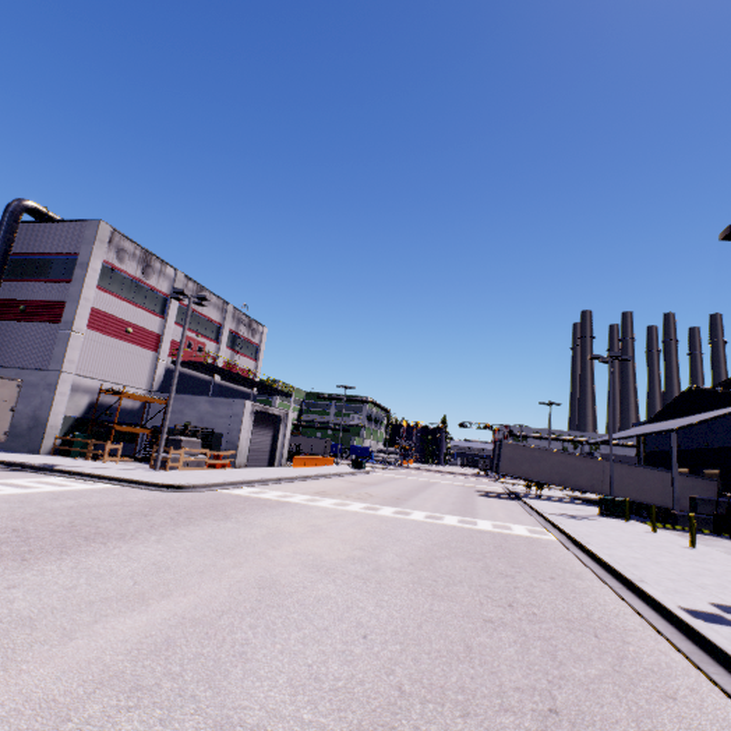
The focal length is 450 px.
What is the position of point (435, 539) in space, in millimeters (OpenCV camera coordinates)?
(2239, 5520, 14449)

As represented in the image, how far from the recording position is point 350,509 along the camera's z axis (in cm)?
1914

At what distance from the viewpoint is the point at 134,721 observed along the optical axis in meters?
4.01

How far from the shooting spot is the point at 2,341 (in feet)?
93.6

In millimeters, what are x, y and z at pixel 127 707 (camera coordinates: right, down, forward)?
(-2168, 3114, 4188)

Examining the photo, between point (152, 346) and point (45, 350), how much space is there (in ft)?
25.0

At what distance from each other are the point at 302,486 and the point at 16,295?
74.0ft

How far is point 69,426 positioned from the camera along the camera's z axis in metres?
28.0

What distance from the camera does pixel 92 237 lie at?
28356 millimetres

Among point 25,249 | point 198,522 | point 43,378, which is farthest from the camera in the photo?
point 25,249

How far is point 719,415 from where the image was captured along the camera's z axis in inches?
1054

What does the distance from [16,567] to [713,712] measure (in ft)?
33.2

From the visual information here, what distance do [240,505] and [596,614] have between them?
12.4 meters

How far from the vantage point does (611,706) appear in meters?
5.18

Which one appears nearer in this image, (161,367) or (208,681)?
(208,681)

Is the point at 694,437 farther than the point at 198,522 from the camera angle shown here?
Yes

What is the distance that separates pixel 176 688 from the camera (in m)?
4.58

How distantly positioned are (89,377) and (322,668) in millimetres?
29172

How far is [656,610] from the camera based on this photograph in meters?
8.90

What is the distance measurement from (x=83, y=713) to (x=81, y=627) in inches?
76.9

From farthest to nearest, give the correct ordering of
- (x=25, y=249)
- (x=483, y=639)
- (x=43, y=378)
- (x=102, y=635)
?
(x=25, y=249)
(x=43, y=378)
(x=483, y=639)
(x=102, y=635)

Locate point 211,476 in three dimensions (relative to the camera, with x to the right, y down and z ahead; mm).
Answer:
(-8330, 5963, 24336)

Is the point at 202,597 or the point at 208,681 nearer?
the point at 208,681
